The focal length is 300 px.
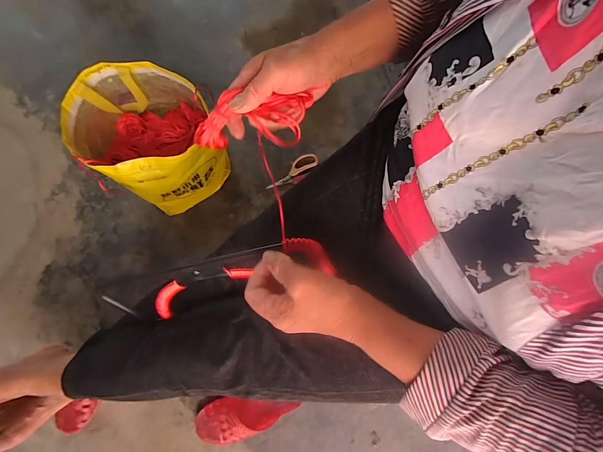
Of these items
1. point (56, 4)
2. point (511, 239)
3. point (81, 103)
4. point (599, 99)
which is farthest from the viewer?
point (56, 4)

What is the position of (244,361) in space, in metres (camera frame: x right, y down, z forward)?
(-0.073, 0.173, 0.387)

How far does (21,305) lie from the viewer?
71.5 centimetres

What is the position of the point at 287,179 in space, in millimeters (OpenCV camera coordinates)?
(-35, -118, 764)

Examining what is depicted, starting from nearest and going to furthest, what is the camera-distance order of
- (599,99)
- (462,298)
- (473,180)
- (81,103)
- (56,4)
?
(599,99)
(473,180)
(462,298)
(81,103)
(56,4)

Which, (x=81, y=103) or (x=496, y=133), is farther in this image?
(x=81, y=103)

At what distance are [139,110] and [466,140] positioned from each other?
69.4cm

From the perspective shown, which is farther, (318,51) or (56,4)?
(56,4)

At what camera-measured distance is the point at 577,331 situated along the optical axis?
191 millimetres

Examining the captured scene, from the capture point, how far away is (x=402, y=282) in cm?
34.0

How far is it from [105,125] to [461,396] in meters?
0.76

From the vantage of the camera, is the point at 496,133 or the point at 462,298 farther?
the point at 462,298

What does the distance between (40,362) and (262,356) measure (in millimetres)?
447

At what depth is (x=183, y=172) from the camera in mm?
582

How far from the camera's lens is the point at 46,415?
555 mm

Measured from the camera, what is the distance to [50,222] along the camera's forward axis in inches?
29.82

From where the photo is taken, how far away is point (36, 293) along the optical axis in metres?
0.72

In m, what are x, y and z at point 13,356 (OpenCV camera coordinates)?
(-0.657, 0.298, 0.691)

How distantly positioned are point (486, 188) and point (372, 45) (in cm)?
20.8

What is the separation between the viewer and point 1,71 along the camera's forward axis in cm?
85.6

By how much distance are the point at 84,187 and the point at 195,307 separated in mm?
548

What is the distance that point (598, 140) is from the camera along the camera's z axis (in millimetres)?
179

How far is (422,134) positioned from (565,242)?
5.45 inches
